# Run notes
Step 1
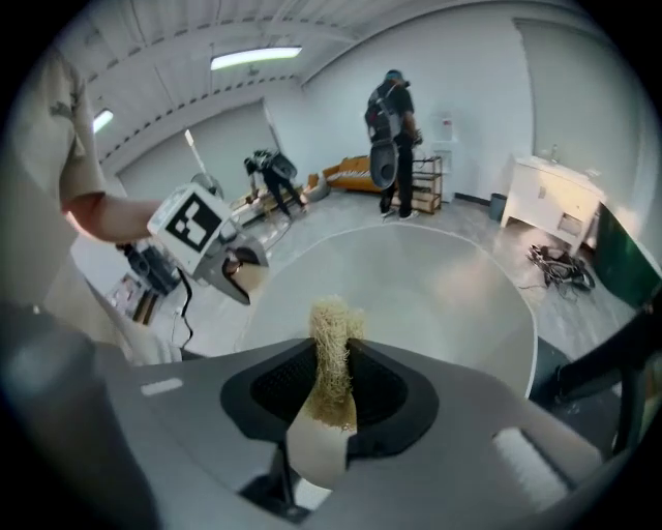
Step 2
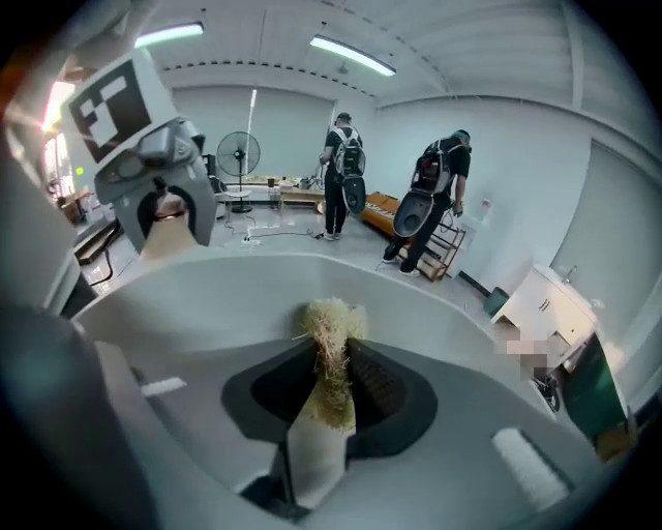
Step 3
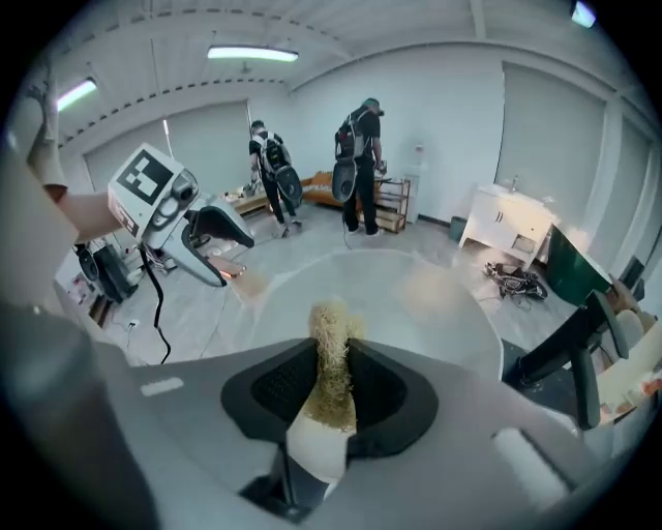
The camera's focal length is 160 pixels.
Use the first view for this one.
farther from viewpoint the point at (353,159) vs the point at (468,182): The point at (353,159).
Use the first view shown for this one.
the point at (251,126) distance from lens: 8.5 feet.
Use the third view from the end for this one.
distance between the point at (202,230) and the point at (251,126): 13.9 feet.
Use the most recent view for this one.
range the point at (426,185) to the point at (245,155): 12.5 feet.
